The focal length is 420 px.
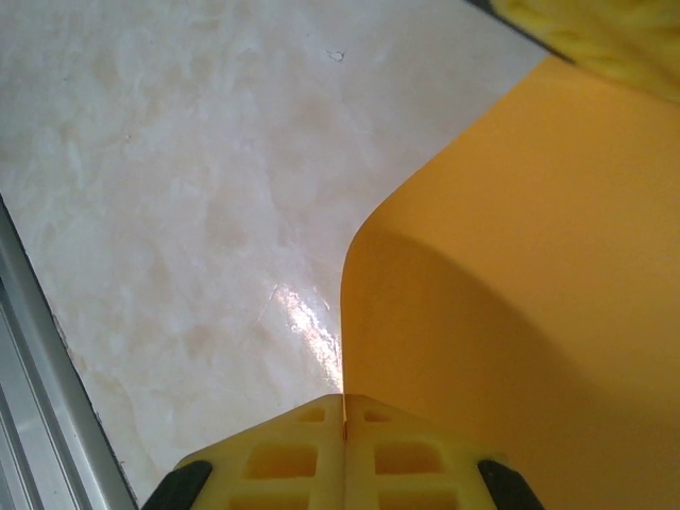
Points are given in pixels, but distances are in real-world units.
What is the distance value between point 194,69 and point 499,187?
13.7 centimetres

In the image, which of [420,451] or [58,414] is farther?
[58,414]

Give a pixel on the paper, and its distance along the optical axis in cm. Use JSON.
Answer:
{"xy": [510, 287], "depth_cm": 10.8}

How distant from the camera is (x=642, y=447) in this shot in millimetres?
92

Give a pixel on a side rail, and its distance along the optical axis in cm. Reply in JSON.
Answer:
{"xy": [32, 361], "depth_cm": 20.5}

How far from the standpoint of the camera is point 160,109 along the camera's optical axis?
7.20 inches

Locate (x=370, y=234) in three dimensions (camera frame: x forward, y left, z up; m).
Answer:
(0.131, -0.009, 0.008)

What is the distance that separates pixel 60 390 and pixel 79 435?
0.079ft

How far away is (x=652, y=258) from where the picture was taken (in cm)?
9.4

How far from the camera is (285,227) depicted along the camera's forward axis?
147 millimetres

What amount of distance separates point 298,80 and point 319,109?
16 millimetres

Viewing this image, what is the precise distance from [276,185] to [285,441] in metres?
0.10

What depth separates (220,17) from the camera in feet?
0.57

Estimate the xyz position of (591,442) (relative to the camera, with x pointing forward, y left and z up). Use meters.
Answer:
(0.096, -0.058, -0.043)

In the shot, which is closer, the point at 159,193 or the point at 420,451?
the point at 420,451

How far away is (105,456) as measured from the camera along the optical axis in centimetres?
17.5

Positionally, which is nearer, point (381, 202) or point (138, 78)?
point (381, 202)

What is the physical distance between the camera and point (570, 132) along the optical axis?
4.15 inches

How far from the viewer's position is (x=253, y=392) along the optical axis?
0.14m
